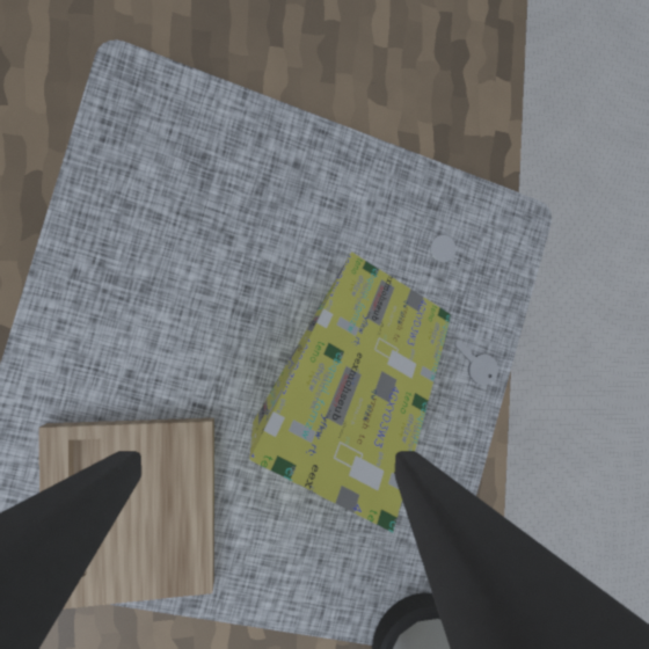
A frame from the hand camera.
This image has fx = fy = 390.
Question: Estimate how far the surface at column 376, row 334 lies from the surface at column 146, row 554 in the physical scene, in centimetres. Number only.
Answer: 25.1

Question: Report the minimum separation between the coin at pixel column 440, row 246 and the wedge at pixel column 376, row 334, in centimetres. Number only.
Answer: 3.4

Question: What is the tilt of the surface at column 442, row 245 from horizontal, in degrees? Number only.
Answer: 0

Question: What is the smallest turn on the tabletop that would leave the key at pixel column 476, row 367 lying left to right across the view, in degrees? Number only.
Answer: 36

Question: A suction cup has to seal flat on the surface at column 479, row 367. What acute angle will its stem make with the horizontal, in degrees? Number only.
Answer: 90

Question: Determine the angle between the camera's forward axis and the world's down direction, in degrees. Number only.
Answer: 9

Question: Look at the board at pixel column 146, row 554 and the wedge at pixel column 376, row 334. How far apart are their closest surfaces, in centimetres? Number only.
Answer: 3.1

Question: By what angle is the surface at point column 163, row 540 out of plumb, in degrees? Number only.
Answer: 90

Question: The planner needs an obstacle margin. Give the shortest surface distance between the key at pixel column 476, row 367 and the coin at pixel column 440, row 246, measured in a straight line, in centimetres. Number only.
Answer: 7.1

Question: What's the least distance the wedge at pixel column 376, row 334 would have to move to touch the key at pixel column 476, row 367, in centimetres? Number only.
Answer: 1.5

